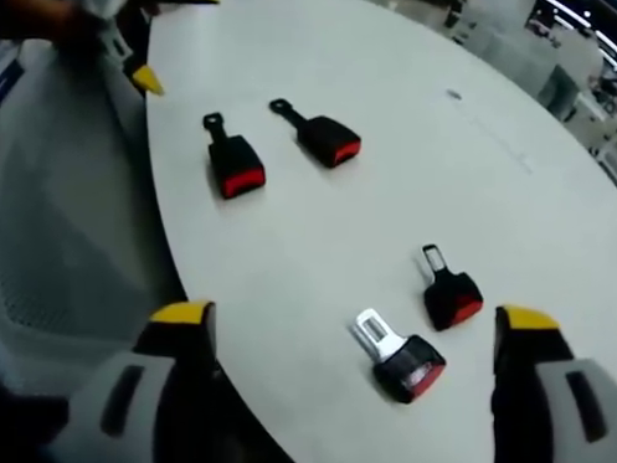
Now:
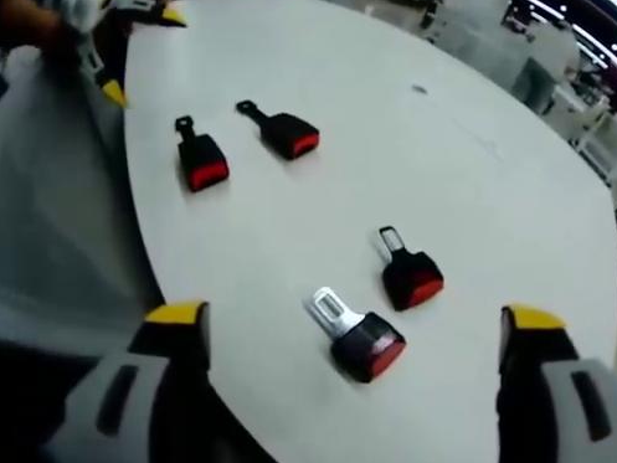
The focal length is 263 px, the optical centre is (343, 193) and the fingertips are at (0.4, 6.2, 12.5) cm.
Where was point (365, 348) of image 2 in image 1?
[408, 370]
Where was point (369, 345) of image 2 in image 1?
[412, 368]
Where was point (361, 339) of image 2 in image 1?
[405, 362]
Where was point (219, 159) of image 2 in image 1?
[255, 165]
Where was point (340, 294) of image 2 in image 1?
[384, 316]
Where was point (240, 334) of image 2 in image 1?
[275, 351]
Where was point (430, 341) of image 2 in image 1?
[468, 361]
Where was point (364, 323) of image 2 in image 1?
[408, 346]
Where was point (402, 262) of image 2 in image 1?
[445, 283]
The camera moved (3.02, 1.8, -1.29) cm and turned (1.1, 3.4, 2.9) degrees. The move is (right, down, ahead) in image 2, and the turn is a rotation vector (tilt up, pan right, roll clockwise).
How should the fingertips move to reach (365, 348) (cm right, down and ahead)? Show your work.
Same point in image 1: (408, 370)
Lens distortion: too large to triangulate
Estimated depth: about 17.6 cm
Right of the camera: about 1.7 cm
Down from the camera: about 11.9 cm
Offset = (right, down, depth) - fingertips = (1.7, 11.9, 17.6) - (0.4, 6.2, 12.5) = (1.3, 5.7, 5.1) cm
Between the fingers? no
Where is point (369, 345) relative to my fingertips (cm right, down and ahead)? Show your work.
Same point in image 1: (412, 368)
Lens distortion: too large to triangulate
Estimated depth: about 17.8 cm
Right of the camera: about 2.0 cm
Down from the camera: about 11.8 cm
Offset = (right, down, depth) - fingertips = (2.0, 11.8, 17.8) - (0.4, 6.2, 12.5) = (1.6, 5.6, 5.3) cm
Between the fingers? no
